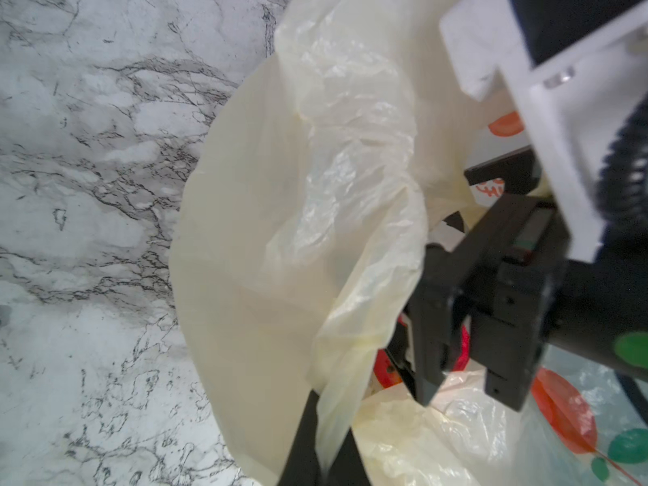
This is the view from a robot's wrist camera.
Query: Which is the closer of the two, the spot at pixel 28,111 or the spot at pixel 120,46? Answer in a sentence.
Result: It's the spot at pixel 28,111.
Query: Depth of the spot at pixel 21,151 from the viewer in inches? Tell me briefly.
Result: Roughly 7.7 inches.
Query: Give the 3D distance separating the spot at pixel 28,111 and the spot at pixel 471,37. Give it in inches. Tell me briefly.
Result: Approximately 11.7 inches.
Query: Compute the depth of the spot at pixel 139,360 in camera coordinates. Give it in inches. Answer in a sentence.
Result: The spot at pixel 139,360 sits about 7.3 inches away.
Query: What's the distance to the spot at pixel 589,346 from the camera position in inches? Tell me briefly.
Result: Depth: 3.6 inches.
